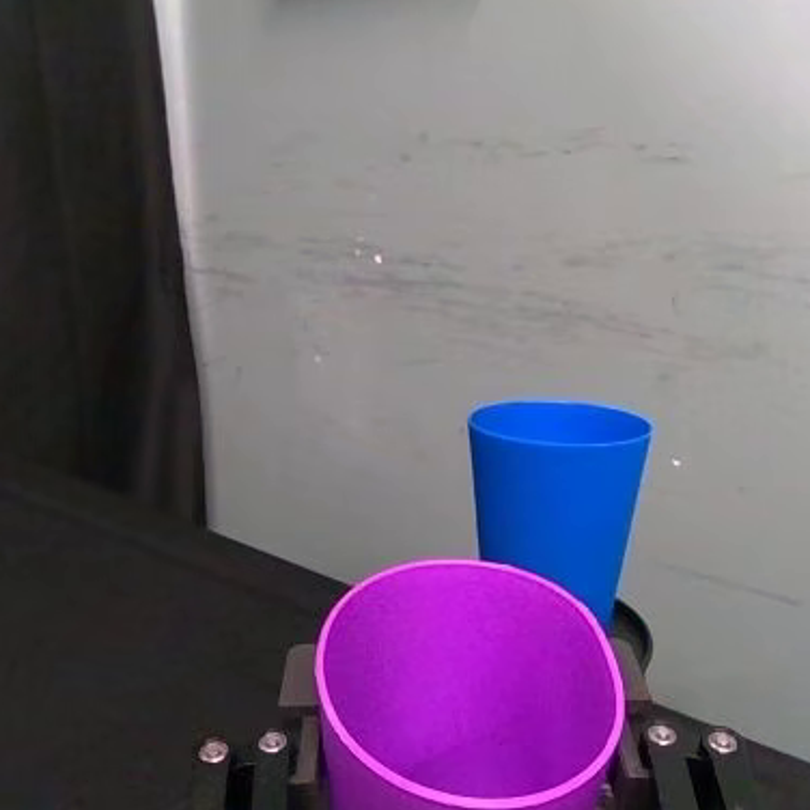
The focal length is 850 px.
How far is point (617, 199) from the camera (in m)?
0.684
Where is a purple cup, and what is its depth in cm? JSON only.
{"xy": [459, 716], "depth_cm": 17.2}
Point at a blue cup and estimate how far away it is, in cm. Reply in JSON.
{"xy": [559, 503], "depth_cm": 27.5}
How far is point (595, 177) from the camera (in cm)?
69.3
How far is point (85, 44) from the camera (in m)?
0.903
